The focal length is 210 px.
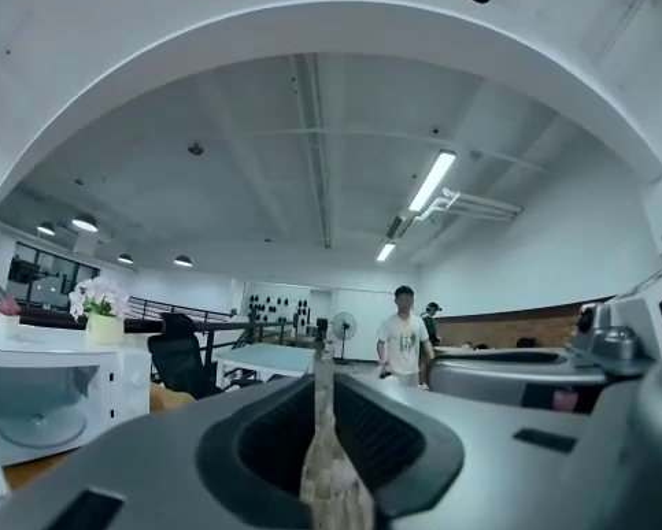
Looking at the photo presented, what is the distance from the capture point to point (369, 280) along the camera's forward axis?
5.21 metres

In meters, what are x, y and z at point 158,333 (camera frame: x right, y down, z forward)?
(-0.990, 0.389, 0.938)

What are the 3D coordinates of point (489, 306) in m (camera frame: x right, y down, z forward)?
(2.519, 0.627, 2.819)

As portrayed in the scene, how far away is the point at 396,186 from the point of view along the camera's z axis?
3.07 meters

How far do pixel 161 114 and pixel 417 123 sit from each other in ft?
9.39

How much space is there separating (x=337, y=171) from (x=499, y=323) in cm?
332.4

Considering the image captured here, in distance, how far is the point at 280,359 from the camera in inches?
70.90

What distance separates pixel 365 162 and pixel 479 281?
2687 millimetres

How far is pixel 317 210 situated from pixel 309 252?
1678 millimetres

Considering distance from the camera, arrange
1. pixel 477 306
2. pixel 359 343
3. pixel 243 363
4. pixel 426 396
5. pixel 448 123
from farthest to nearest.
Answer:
pixel 359 343, pixel 477 306, pixel 448 123, pixel 243 363, pixel 426 396

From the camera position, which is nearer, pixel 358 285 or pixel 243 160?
pixel 243 160

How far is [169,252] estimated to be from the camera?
4.71 m

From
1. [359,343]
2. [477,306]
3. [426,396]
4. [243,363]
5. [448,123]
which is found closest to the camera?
[426,396]

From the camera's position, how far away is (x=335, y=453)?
56.43 inches

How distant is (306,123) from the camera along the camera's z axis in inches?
82.85

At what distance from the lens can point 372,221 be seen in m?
4.10

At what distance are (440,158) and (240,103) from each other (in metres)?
2.14

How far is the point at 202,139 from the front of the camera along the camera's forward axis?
2.05m

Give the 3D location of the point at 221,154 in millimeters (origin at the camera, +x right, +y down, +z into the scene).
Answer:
(-1404, -1460, 2324)

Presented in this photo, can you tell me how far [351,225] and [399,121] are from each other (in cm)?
247.7

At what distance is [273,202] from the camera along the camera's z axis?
3509 mm

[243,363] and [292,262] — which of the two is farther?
[292,262]

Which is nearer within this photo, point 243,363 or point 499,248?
point 243,363
